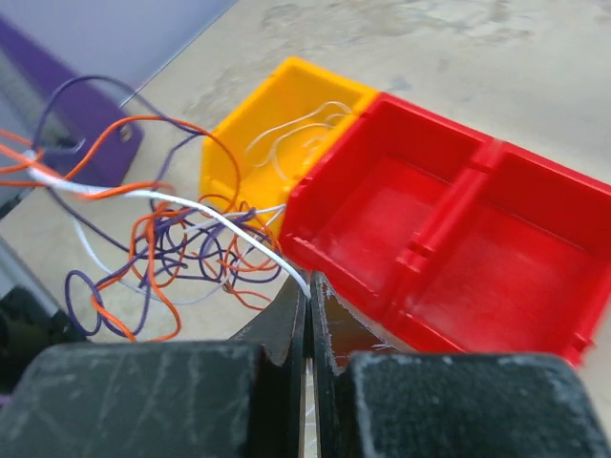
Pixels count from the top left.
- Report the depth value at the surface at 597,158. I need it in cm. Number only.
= 37.0
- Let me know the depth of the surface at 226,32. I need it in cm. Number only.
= 59.5
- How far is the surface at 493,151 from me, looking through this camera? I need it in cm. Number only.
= 30.7
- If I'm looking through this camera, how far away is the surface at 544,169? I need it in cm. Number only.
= 29.2
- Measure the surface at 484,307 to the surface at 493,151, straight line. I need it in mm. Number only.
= 135
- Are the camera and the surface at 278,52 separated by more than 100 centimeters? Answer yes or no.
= no
